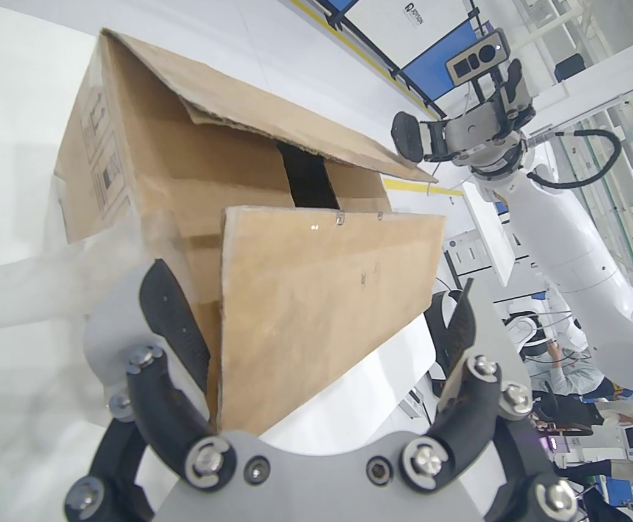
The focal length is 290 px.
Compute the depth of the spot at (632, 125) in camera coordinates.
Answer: around 485.3 centimeters
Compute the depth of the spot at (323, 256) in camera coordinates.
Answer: around 16.7 centimeters
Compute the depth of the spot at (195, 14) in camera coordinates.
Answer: around 134.8 centimeters
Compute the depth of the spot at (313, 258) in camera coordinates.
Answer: around 16.0 centimeters
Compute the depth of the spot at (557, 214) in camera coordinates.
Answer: around 34.7 centimeters
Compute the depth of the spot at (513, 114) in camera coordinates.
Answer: around 26.8 centimeters
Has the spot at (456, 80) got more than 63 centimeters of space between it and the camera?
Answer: no
